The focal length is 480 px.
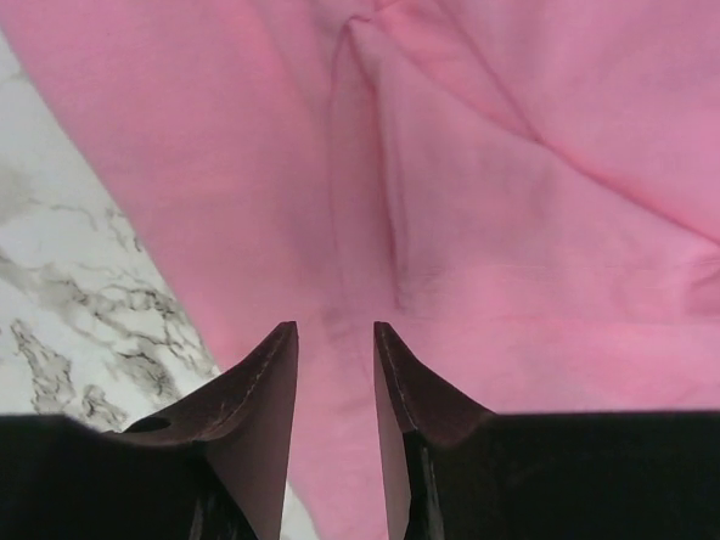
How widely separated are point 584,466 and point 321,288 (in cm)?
16.1

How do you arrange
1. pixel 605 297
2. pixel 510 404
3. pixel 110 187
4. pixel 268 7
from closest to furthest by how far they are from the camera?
pixel 268 7 < pixel 110 187 < pixel 605 297 < pixel 510 404

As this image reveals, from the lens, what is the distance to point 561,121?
0.160 meters

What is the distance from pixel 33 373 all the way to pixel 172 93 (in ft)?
0.472

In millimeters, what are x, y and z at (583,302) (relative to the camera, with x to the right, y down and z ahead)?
(92, 13, 197)

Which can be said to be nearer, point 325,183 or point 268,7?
point 268,7

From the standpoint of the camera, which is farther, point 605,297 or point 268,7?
point 605,297

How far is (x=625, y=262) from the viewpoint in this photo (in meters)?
0.188

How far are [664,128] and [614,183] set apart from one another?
0.90 inches

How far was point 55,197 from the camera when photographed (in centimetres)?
16.8

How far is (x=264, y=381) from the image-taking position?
9.6 cm

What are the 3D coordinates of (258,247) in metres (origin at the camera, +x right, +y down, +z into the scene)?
(-0.038, -0.008, 0.180)

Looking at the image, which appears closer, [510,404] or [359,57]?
[359,57]

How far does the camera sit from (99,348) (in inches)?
7.91

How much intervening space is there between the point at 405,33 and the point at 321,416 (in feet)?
0.539

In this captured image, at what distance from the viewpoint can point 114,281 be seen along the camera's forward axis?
0.185 meters

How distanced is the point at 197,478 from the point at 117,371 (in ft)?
0.582

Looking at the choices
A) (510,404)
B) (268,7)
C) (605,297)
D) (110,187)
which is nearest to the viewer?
(268,7)

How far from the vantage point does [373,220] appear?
0.176 metres

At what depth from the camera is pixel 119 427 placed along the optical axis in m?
0.223

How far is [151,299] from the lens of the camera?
0.190m

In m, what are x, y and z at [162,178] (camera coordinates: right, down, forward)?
(-0.069, -0.032, 0.165)
